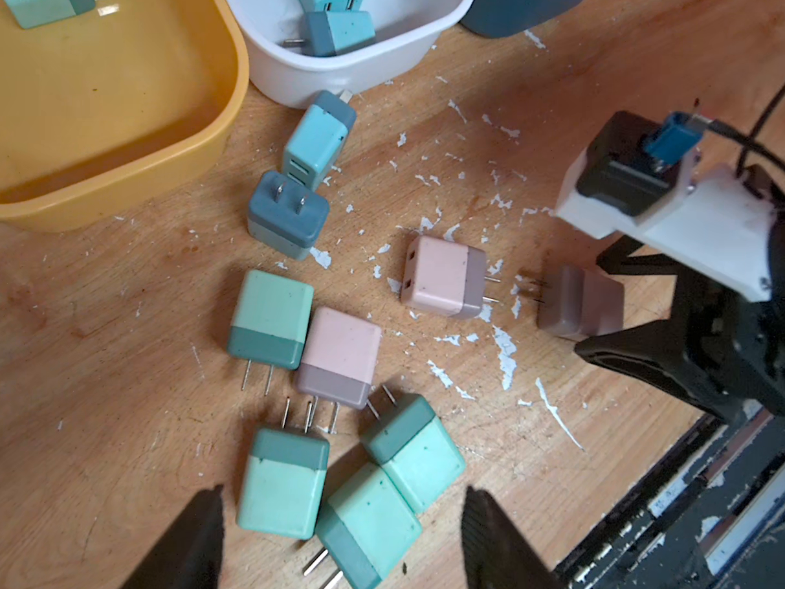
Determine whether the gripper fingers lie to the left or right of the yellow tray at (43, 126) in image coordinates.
right

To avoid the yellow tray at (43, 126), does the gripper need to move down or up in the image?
down

